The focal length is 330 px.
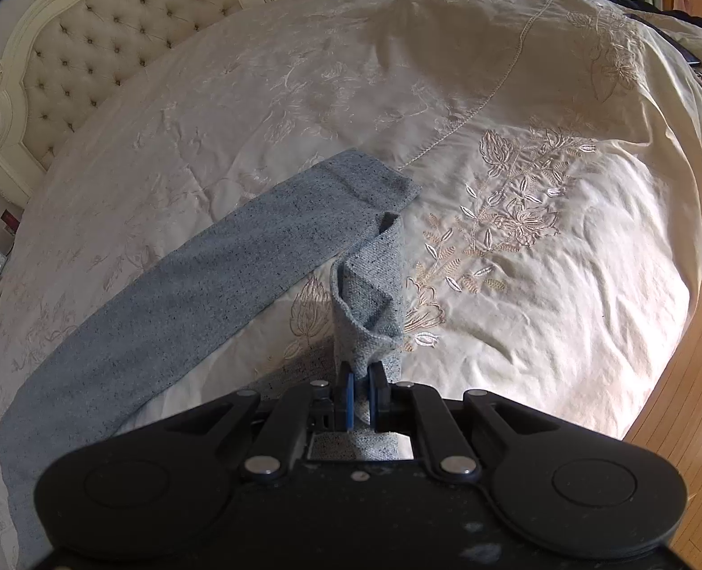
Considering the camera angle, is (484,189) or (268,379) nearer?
(268,379)

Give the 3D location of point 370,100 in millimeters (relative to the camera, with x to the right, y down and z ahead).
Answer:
(25, -258, 419)

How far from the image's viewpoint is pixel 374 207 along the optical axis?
31.3 centimetres

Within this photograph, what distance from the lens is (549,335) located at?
0.691 ft

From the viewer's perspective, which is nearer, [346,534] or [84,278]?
[346,534]

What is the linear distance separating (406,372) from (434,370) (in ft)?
0.063

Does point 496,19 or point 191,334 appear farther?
point 496,19

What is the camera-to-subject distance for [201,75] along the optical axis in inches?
33.53

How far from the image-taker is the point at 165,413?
0.264m

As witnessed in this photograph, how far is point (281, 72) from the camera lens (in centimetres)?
57.7

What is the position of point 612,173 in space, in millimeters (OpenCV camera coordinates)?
(251, -109, 238)

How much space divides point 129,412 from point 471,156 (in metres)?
0.445

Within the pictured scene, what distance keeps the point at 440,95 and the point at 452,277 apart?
289 mm

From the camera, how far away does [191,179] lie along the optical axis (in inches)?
17.46

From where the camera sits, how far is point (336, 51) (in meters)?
0.542

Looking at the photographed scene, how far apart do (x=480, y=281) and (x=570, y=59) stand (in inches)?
12.23

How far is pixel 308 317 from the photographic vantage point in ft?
0.889

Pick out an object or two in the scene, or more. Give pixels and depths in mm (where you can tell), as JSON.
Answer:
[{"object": "tufted cream headboard", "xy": [62, 79]}, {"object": "bedspread", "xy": [555, 285], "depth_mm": 223}]
